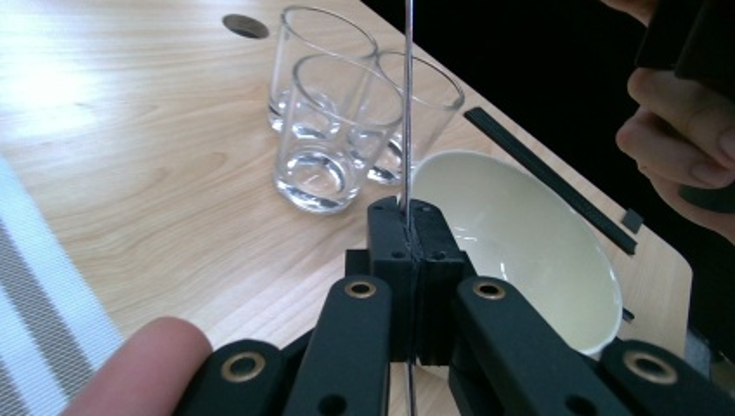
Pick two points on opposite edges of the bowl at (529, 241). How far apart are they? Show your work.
True size ≈ 12.1 cm
Edge pixels: (425, 160), (621, 317)
Size in the image = √((621 − 425)² + (317 − 160)²) = 251 px
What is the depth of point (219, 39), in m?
0.369
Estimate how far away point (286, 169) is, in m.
0.251
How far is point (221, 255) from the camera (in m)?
0.218
